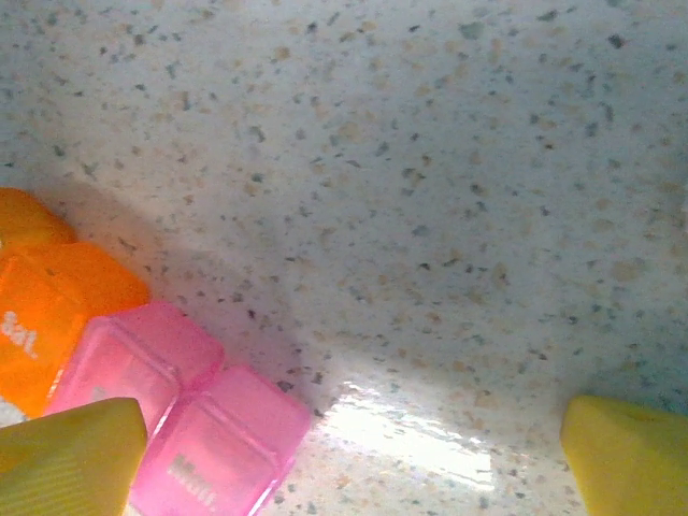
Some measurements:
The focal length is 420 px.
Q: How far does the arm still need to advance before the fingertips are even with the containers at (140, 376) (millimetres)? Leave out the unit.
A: 8
